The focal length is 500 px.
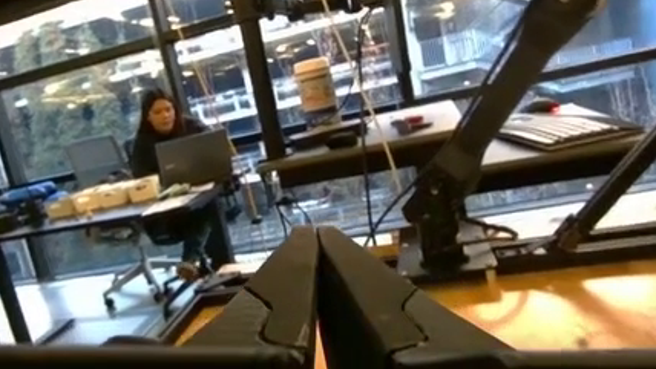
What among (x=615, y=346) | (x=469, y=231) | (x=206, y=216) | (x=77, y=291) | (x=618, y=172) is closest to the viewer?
(x=615, y=346)

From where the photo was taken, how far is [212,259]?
246.5cm

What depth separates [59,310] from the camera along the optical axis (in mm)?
3066

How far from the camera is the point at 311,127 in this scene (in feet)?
4.524

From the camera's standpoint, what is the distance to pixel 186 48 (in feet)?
10.900

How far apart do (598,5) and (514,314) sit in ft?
1.125

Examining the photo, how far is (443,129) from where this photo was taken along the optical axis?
106.8 centimetres

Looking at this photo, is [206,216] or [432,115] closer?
[432,115]

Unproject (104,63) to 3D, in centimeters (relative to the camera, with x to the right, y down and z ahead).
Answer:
(-160.2, -86.8, 336.0)

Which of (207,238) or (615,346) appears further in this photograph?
(207,238)

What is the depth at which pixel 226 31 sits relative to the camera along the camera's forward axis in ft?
10.798

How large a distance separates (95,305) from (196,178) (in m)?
1.378

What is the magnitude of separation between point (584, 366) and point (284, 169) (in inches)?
41.93

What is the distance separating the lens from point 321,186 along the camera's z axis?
45.07 inches

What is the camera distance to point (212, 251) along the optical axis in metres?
2.444

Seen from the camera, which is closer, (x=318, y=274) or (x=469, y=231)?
(x=318, y=274)

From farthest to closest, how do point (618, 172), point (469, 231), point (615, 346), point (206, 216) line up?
1. point (206, 216)
2. point (469, 231)
3. point (618, 172)
4. point (615, 346)

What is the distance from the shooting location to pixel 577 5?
54.0 centimetres

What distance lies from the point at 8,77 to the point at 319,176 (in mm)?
3416

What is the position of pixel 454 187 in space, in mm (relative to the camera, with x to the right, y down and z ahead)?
(167, 3, 692)

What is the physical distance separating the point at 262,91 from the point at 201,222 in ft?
4.566

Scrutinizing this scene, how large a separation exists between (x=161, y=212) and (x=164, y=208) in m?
0.018

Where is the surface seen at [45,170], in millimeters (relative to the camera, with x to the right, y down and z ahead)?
(-2157, -101, 3547)
